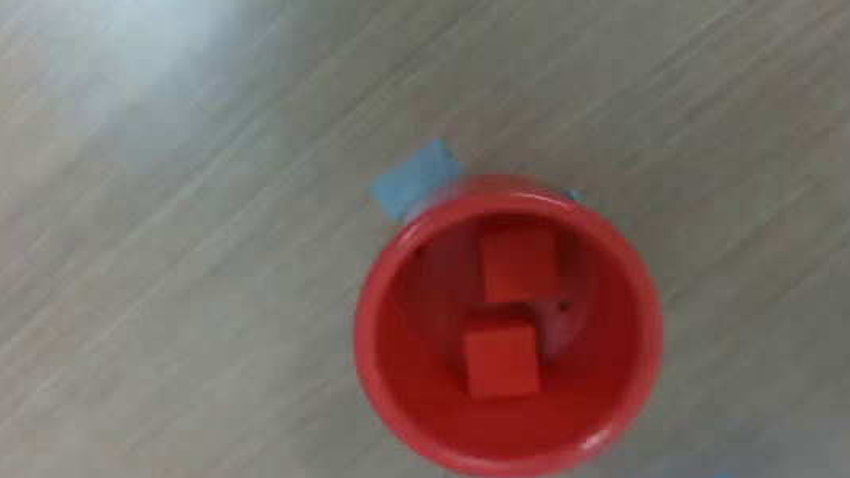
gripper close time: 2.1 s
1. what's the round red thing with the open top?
It's a red cup-like container.
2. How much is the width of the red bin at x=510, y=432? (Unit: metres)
0.094 m.
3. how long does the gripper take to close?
The gripper takes 2.1 s to close.
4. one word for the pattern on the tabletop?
Woodgrain
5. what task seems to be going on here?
It looks like small blocks are being collected in, or picked out of, a cup.
